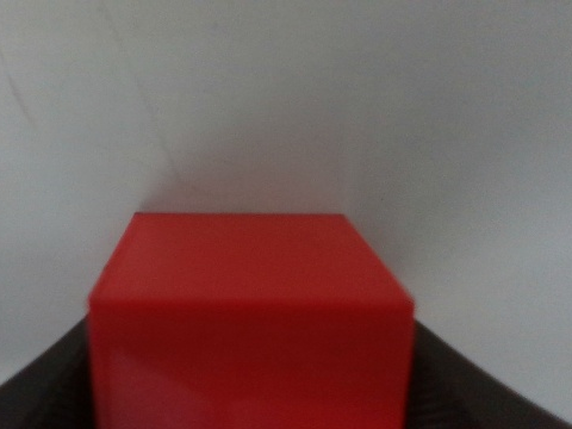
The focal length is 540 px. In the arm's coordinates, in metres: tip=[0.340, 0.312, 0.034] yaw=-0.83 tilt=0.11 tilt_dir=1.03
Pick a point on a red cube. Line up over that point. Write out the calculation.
Red cube: at (249, 311)
Where the gripper would land: (243, 316)
Offset right in the picture ≈ -0.001 m
Offset up in the picture ≈ 0.023 m
Picture right, in the arm's axes = (cos(yaw), sin(yaw)) = (cos(-0.83), sin(-0.83)) = (0.675, -0.738)
Picture up, in the arm's axes = (-sin(yaw), cos(yaw)) = (0.738, 0.675)
Move = offset right × picture right + offset up × picture up = -0.001 × (0.675, -0.738) + 0.023 × (0.738, 0.675) = (0.016, 0.016) m
New position = tip + move = (0.340, 0.312) + (0.016, 0.016) = (0.356, 0.328) m
Distance to move = √(0.016² + 0.016²) = 0.023 m
Lined up before the move (within 0.02 m)? 0.023 ≥ 0.02, so no
